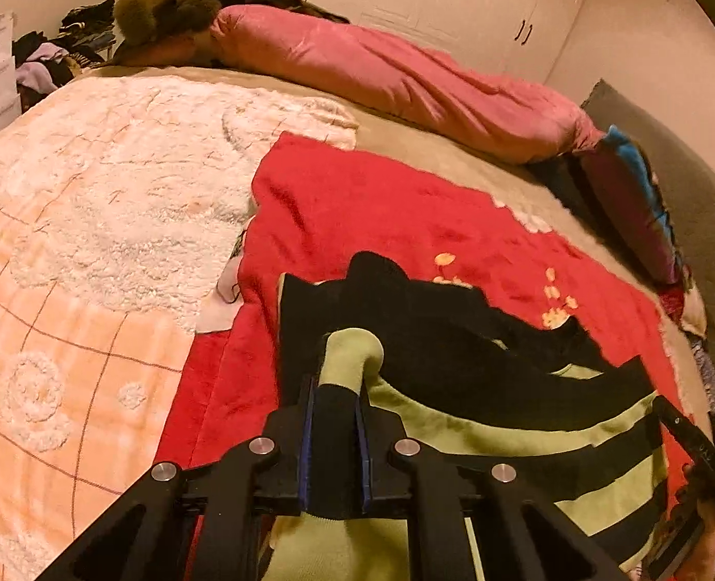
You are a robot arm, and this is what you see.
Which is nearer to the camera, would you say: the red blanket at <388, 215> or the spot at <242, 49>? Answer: The red blanket at <388, 215>
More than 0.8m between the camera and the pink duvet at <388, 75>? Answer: No
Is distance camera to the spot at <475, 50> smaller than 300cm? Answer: Yes
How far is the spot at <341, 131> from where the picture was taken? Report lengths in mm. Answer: 432mm
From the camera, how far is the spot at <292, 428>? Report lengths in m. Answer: 0.08m
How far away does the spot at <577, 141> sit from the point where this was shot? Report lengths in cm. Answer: 60cm
